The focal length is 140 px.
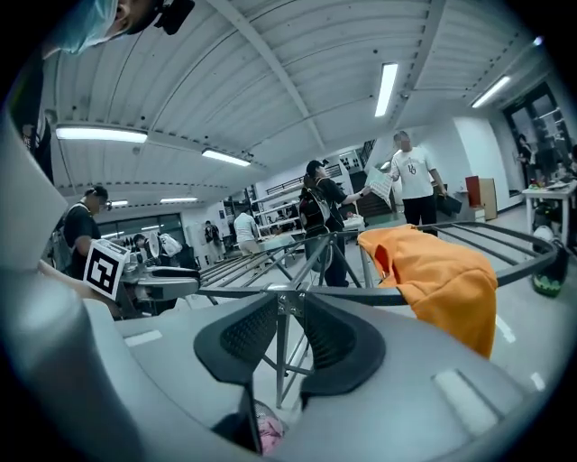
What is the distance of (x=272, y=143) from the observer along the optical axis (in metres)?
2.946

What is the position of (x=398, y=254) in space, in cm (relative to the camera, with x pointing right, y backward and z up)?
(24.9, -26.4, -6.1)

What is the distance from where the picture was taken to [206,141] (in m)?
2.090

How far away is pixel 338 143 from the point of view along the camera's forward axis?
3.291 m

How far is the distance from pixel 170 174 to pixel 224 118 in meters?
2.144

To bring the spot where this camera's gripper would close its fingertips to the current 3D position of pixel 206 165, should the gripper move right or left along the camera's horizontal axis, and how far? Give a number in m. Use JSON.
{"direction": "left", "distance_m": 2.124}

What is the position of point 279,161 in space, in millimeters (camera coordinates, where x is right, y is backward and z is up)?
(-331, -4009, 2120)

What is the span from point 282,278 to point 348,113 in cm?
357.7

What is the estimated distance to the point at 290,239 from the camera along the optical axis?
3.299 meters

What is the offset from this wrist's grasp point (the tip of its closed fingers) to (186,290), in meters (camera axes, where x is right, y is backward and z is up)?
(-0.157, -0.065, -0.044)

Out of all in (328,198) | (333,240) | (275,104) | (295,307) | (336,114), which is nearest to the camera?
(295,307)

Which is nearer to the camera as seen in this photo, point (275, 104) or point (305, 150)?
point (275, 104)

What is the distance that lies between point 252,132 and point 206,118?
3.127 feet

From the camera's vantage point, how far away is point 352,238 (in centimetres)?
355.2

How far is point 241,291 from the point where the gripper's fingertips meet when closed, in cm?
20.1

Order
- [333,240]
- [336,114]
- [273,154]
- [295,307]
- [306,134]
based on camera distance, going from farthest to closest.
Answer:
1. [273,154]
2. [306,134]
3. [336,114]
4. [333,240]
5. [295,307]

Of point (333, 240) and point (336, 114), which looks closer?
point (333, 240)

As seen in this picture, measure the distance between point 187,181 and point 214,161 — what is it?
126.2 cm

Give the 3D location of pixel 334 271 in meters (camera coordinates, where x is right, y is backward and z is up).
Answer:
(0.465, -1.379, -0.455)

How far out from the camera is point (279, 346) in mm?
242

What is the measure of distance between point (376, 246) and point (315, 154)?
3.993 meters

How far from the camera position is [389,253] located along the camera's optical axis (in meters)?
0.284

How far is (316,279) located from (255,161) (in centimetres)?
343.1

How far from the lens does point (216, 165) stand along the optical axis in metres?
3.147

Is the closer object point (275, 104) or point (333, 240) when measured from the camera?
point (333, 240)

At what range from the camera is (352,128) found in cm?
278.9

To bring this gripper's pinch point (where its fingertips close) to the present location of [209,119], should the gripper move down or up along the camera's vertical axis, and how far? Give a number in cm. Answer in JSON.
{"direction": "up", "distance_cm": 177.7}
